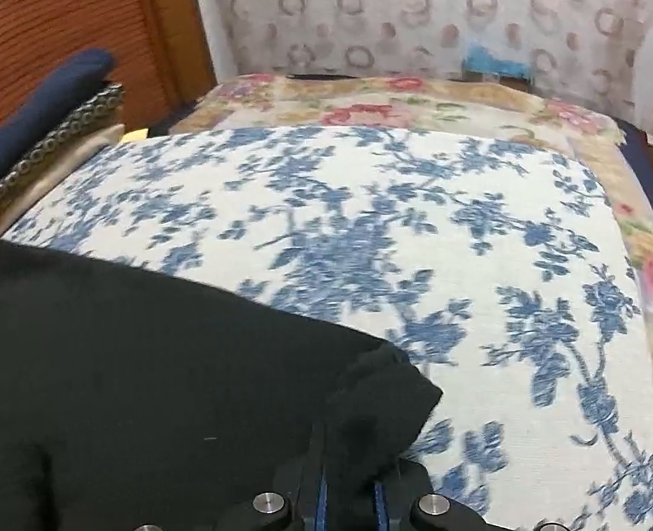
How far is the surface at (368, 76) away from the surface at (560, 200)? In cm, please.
~202.2 centimeters
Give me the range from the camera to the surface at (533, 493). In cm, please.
~10.0 centimeters
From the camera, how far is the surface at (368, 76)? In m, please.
~1.971 meters
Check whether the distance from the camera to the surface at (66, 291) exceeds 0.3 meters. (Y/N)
N
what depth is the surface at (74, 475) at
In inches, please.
~4.6 inches
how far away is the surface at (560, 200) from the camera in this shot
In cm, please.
~21.6 centimeters
